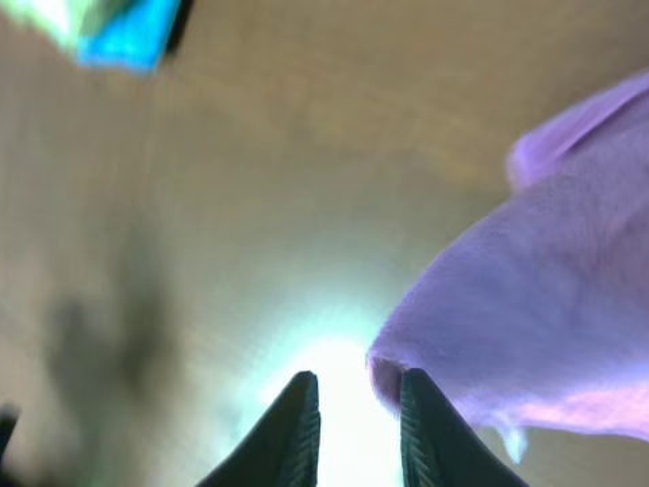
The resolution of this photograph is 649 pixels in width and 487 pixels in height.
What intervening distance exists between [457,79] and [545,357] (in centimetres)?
17.6

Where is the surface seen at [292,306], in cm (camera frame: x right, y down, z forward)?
(-2.2, 4.5, 31.6)

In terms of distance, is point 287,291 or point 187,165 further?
point 187,165

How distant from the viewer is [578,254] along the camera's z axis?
230mm

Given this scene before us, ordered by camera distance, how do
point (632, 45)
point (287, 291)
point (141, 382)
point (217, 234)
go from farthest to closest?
point (141, 382) → point (217, 234) → point (287, 291) → point (632, 45)

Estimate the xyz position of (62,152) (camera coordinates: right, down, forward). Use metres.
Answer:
(-0.241, -0.084, 0.420)

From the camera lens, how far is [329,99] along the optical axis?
12.25 inches

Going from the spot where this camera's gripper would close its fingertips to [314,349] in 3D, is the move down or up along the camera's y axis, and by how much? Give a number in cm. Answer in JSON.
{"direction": "down", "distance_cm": 4.0}

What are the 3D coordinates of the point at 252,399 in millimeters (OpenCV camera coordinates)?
(-52, 115, 326)

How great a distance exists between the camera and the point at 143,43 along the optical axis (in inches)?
14.04

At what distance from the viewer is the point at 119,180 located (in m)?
0.389

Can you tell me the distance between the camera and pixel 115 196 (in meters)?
0.390

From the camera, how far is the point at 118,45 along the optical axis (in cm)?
36.1

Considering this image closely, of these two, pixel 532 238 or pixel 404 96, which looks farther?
pixel 404 96

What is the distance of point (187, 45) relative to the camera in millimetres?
366

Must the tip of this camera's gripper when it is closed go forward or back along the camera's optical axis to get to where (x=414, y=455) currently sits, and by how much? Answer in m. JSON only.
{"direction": "back", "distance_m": 0.020}

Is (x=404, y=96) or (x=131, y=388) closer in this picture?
(x=404, y=96)

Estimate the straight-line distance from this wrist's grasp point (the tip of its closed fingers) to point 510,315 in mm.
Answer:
172

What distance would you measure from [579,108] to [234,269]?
0.255 meters

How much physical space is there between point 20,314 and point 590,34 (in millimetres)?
517

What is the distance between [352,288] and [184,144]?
184 mm

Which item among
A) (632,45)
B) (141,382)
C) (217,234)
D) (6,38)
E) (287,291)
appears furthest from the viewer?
(6,38)

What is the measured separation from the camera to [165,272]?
364mm

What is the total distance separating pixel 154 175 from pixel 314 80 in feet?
0.515

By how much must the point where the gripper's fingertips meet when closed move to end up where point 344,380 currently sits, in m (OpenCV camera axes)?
(0.007, 0.059, 0.203)

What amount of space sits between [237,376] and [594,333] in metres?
0.240

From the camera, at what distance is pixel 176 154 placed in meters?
0.365
